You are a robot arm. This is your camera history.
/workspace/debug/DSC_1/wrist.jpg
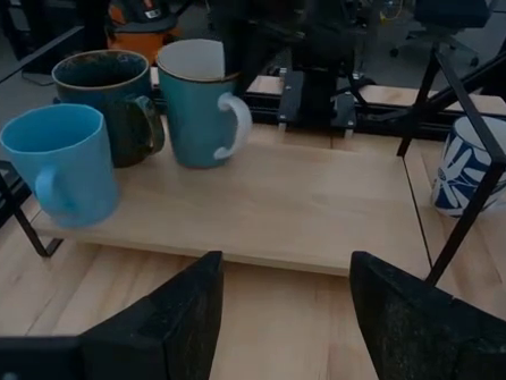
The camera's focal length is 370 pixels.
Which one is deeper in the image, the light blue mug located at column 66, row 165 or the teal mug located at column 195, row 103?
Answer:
The teal mug.
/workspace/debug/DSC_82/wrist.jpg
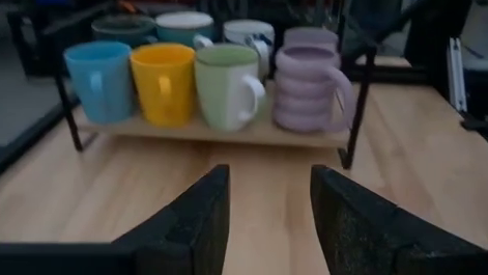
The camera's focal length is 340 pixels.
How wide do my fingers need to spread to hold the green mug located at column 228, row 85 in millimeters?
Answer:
84 millimetres.
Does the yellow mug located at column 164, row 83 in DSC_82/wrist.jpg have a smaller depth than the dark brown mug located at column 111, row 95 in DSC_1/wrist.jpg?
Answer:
No.
